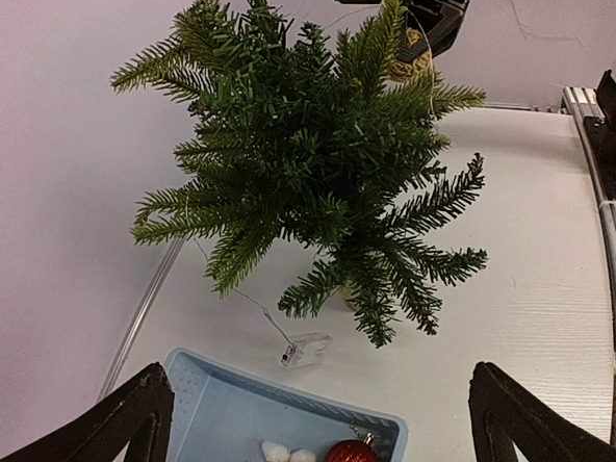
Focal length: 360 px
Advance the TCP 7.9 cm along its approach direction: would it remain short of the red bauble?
Yes
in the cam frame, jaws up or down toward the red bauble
Down
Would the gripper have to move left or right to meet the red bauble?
Right
